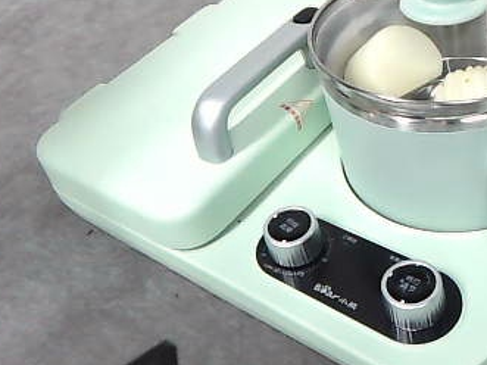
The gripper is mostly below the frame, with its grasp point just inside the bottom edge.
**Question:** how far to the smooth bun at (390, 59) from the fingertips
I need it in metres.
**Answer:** Close to 0.307 m.

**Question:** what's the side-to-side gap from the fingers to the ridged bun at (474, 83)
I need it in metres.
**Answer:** About 0.077 m right.

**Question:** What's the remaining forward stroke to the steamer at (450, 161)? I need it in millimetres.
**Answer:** Around 232 mm forward.

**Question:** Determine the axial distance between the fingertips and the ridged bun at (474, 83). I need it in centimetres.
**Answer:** Roughly 28.3 cm ahead of the tips.

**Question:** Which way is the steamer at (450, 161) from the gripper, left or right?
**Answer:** Right, judging by the image.

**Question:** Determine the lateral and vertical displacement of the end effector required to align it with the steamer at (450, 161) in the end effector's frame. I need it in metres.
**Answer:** Go 0.057 m right and 0.035 m down.

